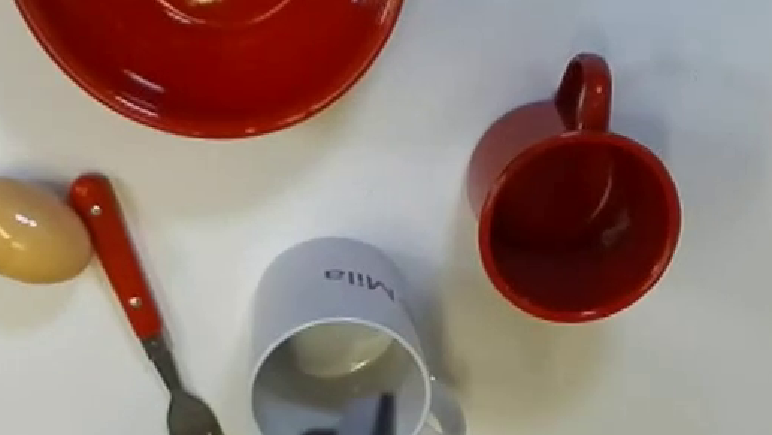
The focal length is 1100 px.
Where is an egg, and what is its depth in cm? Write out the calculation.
Position in the image: (24, 227)
Opposite edges: (8, 276), (38, 184)
Size in the image = √((38 − 8)² + (276 − 184)²) = 97 px
True size ≈ 4.4 cm
Depth = focal length × true size ÷ size in the image = 1100 × 4.4 ÷ 97 = 49.9 cm
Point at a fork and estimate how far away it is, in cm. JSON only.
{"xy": [123, 277], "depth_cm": 53.5}
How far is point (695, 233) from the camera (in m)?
0.58
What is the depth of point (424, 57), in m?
0.52
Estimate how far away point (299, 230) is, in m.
0.55
